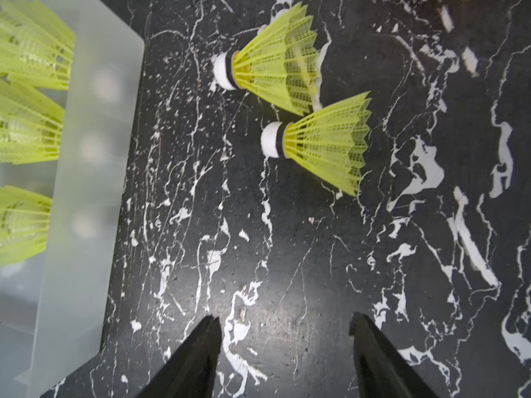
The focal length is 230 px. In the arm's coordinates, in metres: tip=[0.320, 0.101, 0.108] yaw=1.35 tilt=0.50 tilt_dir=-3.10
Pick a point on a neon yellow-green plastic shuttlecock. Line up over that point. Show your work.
Neon yellow-green plastic shuttlecock: pixel (17, 239)
Where the gripper would land: (304, 264)
Offset right in the picture ≈ -0.231 m
Offset up in the picture ≈ 0.017 m
Picture right, in the arm's axes = (cos(yaw), sin(yaw)) = (cos(1.35), sin(1.35)) = (0.219, 0.976)
Picture up, in the arm's axes = (-sin(yaw), cos(yaw)) = (-0.976, 0.219)
Move = offset right * picture right + offset up * picture up = -0.231 * (0.219, 0.976) + 0.017 * (-0.976, 0.219) = (-0.067, -0.222) m
Target = tip + move = (0.320, 0.101) + (-0.067, -0.222) = (0.253, -0.121) m
Length of the move = sqrt((-0.067)^2 + (-0.222)^2) = 0.232 m
Lined up already (within 0.02 m)? 0.232 >= 0.02, so no
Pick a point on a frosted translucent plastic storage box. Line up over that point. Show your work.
Frosted translucent plastic storage box: pixel (29, 327)
Where the gripper would land: (304, 264)
Offset right in the picture ≈ -0.280 m
Offset up in the picture ≈ -0.074 m
Picture right, in the arm's axes = (cos(yaw), sin(yaw)) = (cos(1.35), sin(1.35)) = (0.219, 0.976)
Picture up, in the arm's axes = (-sin(yaw), cos(yaw)) = (-0.976, 0.219)
Move = offset right * picture right + offset up * picture up = -0.280 * (0.219, 0.976) + (-0.074) * (-0.976, 0.219) = (0.011, -0.289) m
Target = tip + move = (0.320, 0.101) + (0.011, -0.289) = (0.331, -0.188) m
Length of the move = sqrt(0.011^2 + (-0.289)^2) = 0.289 m
Lined up already (within 0.02 m)? 0.289 >= 0.02, so no
